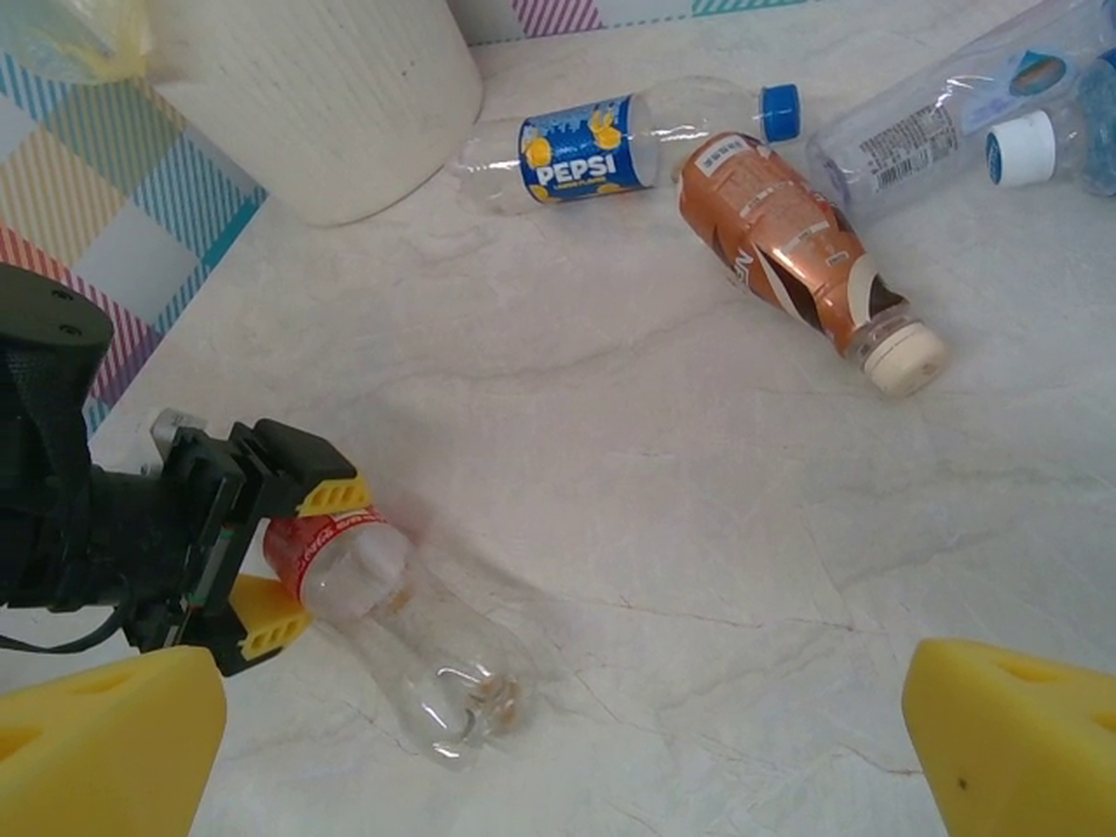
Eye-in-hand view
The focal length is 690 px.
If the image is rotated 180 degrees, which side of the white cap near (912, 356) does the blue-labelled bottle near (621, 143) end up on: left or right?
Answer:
right
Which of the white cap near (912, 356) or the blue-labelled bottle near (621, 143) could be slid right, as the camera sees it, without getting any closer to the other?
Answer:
the white cap
